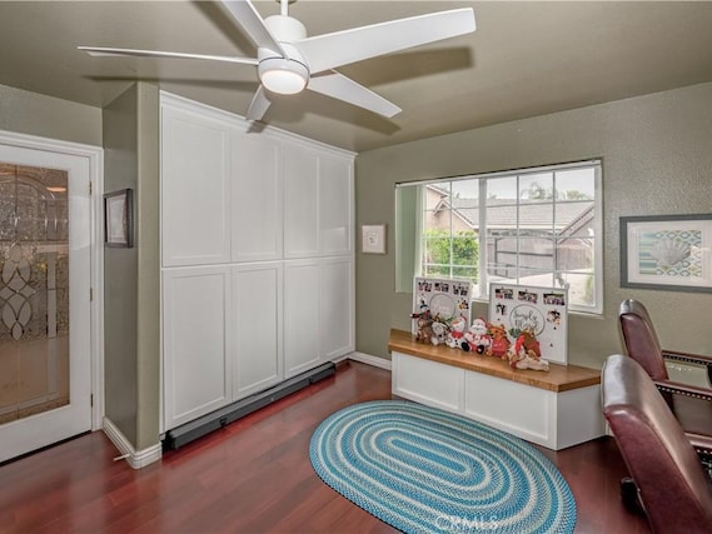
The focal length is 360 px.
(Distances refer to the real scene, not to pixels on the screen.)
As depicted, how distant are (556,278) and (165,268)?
298 cm

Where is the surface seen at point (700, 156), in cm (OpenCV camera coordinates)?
(220, -70, 234)

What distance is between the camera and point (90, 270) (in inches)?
104

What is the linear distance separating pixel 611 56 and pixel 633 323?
4.70 feet

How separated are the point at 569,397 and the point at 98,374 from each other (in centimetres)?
340

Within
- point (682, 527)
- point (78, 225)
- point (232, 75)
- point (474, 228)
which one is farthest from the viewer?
point (474, 228)

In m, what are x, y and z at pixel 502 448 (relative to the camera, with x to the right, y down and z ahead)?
(0.99, 1.24, 2.47)

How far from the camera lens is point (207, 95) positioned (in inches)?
94.9

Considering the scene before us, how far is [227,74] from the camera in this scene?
2.12m

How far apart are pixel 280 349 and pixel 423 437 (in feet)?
4.77

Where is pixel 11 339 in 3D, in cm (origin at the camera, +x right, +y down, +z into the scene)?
(-227, 48, 235)

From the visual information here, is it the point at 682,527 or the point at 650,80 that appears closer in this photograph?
the point at 682,527

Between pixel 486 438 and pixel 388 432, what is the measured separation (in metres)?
0.69

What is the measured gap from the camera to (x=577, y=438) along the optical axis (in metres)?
2.54

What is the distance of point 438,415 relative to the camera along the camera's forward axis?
9.52ft

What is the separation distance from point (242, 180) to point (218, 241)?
0.55 metres

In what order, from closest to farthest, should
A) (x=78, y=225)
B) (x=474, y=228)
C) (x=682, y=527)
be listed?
1. (x=682, y=527)
2. (x=78, y=225)
3. (x=474, y=228)

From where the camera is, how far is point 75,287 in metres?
2.57

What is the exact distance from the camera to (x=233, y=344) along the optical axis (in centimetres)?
289

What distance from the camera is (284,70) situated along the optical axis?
1243 mm

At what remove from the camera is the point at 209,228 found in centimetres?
268

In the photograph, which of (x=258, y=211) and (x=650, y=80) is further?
(x=258, y=211)

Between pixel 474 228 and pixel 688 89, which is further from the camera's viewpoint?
pixel 474 228
